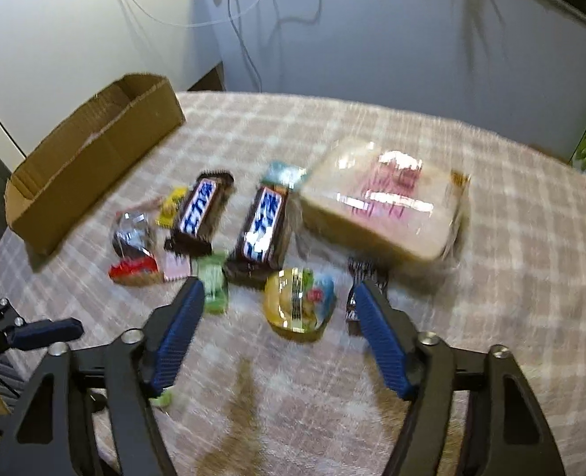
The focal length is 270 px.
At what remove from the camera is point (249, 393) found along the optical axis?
14.4 cm

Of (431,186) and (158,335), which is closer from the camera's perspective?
(158,335)

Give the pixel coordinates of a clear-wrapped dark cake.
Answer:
(132, 232)

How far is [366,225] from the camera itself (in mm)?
159

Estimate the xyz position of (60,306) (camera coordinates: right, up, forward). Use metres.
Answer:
(-0.219, -0.072, 0.184)

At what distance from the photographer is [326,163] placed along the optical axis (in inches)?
7.43

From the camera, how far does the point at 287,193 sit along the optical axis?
0.198 m

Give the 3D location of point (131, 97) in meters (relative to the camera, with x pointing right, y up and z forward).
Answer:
(-0.263, 0.225, 0.345)

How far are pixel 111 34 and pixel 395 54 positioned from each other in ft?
2.134

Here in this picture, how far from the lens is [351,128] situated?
254 mm

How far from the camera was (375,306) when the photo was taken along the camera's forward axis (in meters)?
0.095

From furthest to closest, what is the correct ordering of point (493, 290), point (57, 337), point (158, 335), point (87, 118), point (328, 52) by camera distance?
point (328, 52)
point (87, 118)
point (493, 290)
point (57, 337)
point (158, 335)

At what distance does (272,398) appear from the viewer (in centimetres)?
14.2

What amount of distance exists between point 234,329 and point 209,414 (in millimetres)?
61

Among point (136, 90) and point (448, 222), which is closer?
point (448, 222)

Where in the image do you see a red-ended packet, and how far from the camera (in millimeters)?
(133, 270), 182 millimeters

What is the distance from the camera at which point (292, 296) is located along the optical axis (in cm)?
15.8

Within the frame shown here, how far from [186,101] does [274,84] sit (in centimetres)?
48.8

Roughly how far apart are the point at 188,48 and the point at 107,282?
0.670 m

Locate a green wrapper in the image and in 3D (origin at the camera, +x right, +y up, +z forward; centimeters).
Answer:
[215, 288], at (-5.3, -3.5, 18.0)

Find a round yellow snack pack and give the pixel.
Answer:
(299, 301)
